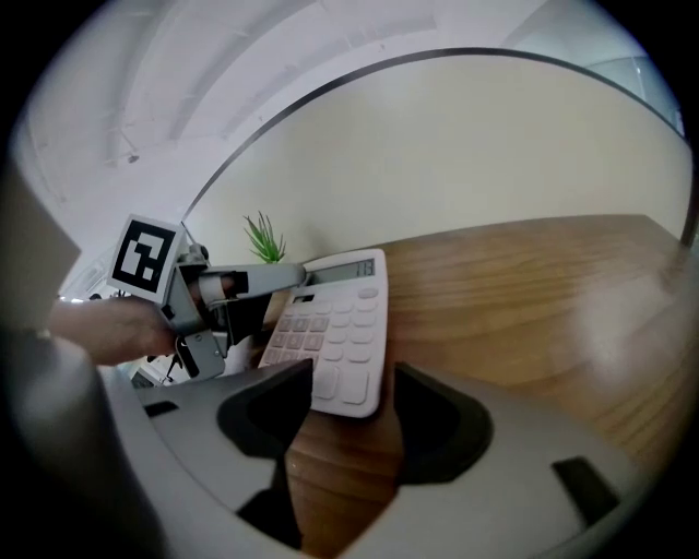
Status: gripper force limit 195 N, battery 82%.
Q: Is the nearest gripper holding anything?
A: No, its black-tipped jaws are open with nothing gripped between them.
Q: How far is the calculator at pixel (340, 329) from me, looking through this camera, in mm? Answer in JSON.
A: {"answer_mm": 132}
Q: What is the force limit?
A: The gripper force limit is 195 N.
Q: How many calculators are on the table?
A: There is one calculator on the table.
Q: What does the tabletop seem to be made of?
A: The tabletop seems to be made of wood, or something with a wood-grain finish.
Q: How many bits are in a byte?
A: Eight bits
